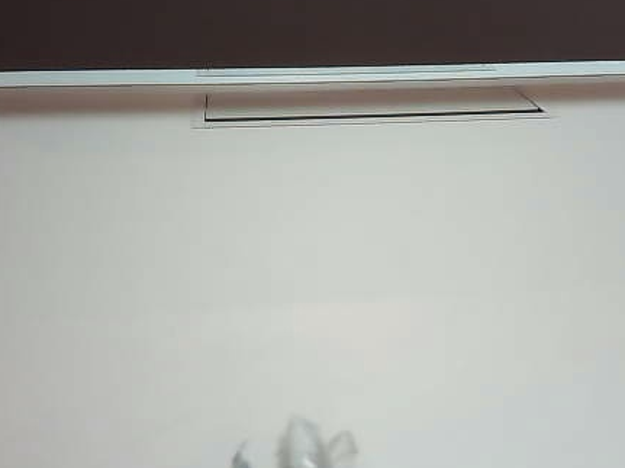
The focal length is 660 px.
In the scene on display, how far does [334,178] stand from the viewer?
1.876 feet

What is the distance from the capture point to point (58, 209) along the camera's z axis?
519 mm

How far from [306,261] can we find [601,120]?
43.0cm

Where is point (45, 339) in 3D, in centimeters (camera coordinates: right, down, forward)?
(-15.0, 6.0, 37.6)

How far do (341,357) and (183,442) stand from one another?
3.83 inches

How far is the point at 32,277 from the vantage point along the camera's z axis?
0.43m

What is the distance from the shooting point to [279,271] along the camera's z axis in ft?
1.44

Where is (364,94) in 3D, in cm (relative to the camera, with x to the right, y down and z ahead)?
(6.2, -16.5, 77.9)

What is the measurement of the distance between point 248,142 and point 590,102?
410 millimetres

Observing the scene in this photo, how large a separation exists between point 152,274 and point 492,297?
220 millimetres

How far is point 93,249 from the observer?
464mm

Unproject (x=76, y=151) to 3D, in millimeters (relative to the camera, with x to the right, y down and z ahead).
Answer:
(-220, -77, 622)

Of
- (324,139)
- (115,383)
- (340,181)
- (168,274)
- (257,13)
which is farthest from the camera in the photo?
(257,13)

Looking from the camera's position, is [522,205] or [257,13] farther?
[257,13]

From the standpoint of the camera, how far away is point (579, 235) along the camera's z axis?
1.585 feet

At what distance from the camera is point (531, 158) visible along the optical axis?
614 mm

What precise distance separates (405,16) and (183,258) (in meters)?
0.48

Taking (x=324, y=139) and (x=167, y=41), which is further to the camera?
(x=167, y=41)

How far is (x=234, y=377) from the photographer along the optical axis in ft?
1.14

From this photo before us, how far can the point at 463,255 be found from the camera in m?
0.46

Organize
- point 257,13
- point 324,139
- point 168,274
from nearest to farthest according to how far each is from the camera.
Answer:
point 168,274, point 324,139, point 257,13

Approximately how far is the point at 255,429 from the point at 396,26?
60.2cm
